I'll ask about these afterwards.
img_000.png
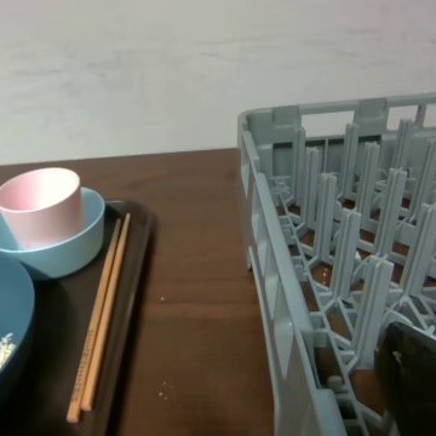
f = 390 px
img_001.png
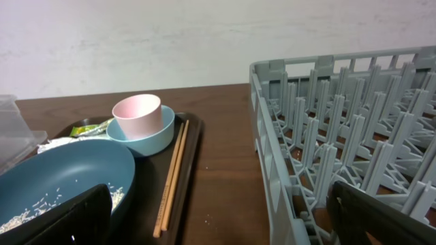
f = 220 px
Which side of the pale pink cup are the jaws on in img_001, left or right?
right
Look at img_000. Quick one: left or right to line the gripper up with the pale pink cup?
left
